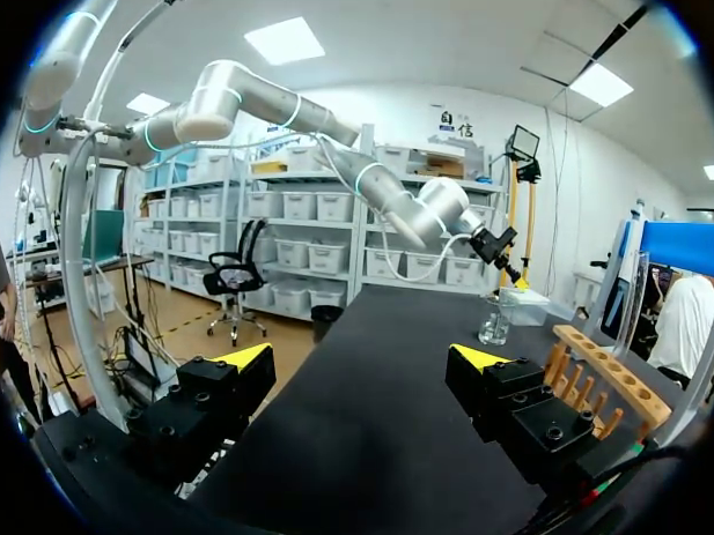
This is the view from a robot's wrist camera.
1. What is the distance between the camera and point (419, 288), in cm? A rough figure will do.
Around 187 cm.
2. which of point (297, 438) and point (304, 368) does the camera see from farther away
Point (304, 368).
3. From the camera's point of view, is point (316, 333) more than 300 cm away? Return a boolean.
False
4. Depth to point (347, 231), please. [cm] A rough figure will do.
Around 228 cm.
